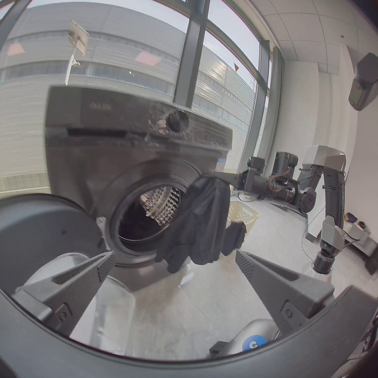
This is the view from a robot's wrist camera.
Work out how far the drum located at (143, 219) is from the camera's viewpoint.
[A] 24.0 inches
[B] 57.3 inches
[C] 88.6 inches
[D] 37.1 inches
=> A
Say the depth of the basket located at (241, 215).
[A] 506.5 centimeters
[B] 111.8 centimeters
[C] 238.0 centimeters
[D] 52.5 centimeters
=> B
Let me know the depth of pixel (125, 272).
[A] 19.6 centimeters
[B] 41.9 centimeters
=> B
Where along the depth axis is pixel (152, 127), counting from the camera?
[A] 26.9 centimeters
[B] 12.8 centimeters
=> A
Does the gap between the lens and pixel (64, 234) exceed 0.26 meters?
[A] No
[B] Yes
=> A
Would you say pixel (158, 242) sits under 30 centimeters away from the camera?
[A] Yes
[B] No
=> B
